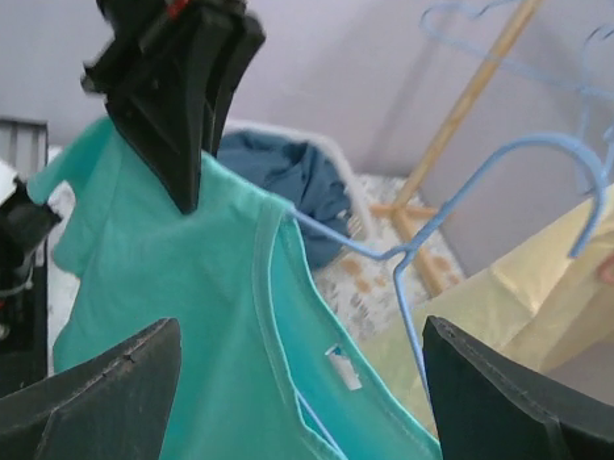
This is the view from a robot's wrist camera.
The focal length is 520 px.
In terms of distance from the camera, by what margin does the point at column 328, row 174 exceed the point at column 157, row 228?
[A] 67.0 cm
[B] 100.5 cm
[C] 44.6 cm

C

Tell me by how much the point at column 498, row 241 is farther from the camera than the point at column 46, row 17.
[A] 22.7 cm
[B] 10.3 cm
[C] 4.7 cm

A

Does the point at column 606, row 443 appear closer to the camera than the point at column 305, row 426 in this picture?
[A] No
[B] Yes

B

